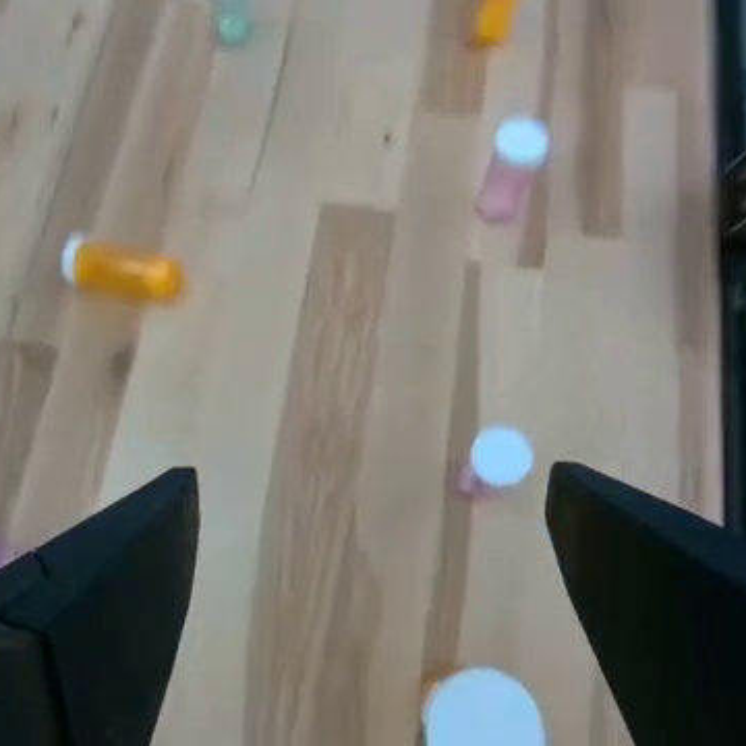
1. Is the white cap at x=481, y=711 right of the claw?
Yep.
2. Which way in the image, up or down, should the robot move the white cap at x=481, y=711 to put it at the pink bottle at x=523, y=135?
Up.
3. In the photo, does the pink bottle at x=523, y=135 need to be moved right or left to come in line with the stationary gripper?
Left.
4. moving the gripper 0.2m forward: do the fingertips end up past the white cap at x=481, y=711?
Yep.
